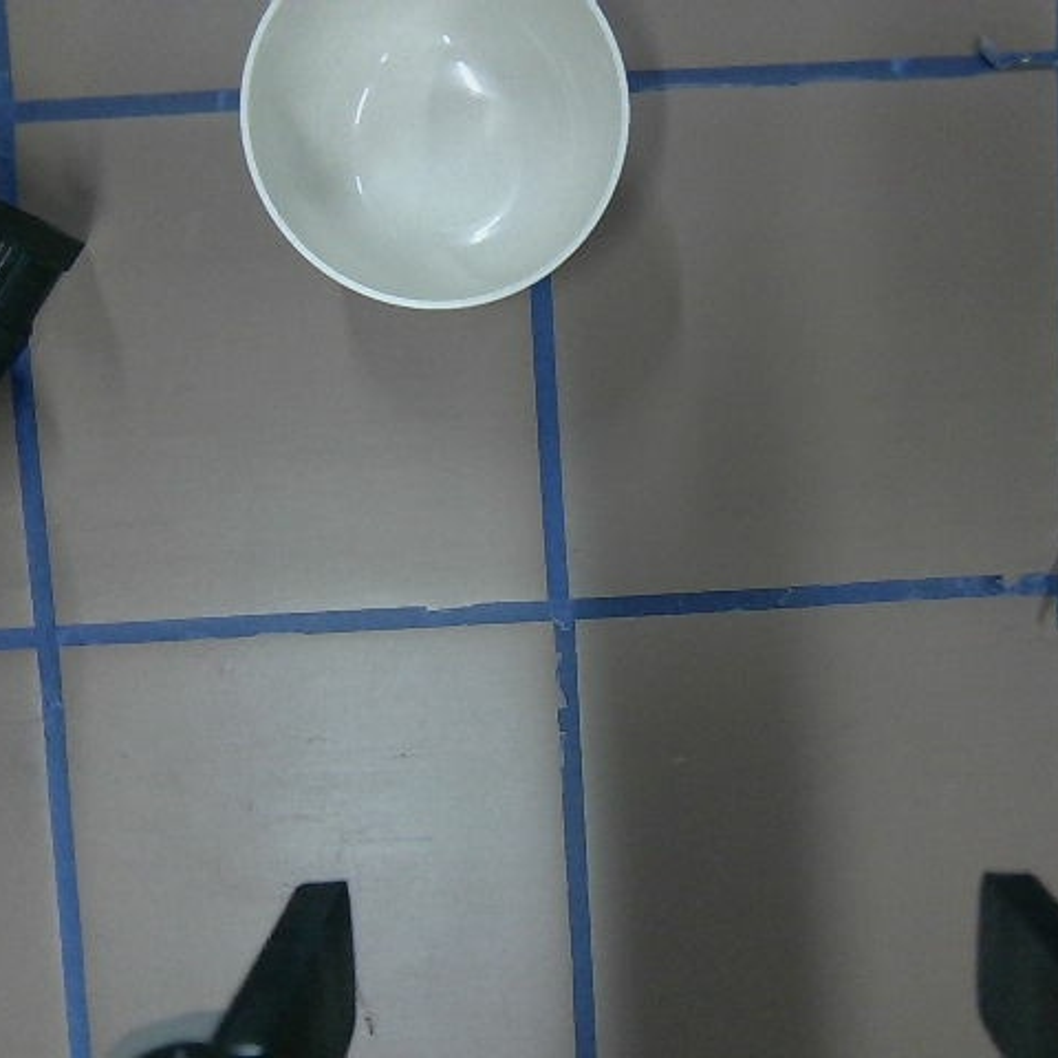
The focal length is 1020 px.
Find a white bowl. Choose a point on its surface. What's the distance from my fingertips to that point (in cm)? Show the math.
Where the fingertips would meet: pixel (658, 899), depth: about 16.0 cm
White bowl: pixel (437, 144), depth: about 45.2 cm
Forward = object depth - fingertip depth = 45.2 - 16.0 = 29.2 cm
Right of the fingertips: about -7.5 cm
Down from the fingertips: about -22.9 cm
Total distance = sqrt(forward^2 + right^2 + down^2) = sqrt(29.2^2 + (-7.5)^2 + (-22.9)^2) = 37.9 cm
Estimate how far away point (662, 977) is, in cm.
48.7
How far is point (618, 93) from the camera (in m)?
0.394
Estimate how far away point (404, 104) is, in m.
0.449
